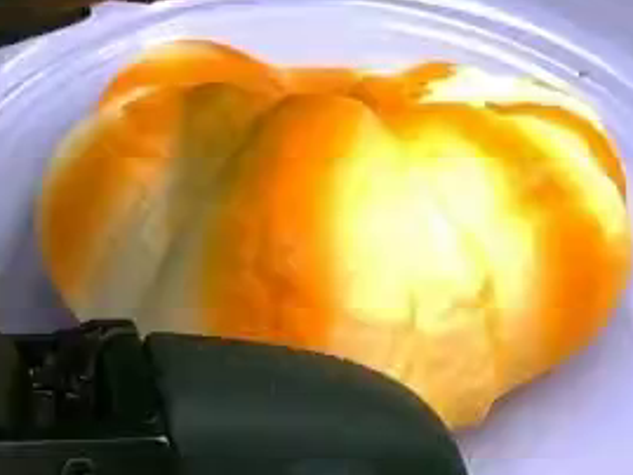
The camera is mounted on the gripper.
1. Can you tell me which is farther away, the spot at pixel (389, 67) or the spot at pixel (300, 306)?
The spot at pixel (389, 67)
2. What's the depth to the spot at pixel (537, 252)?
5.9 inches
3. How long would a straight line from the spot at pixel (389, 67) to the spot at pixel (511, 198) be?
3.6 inches
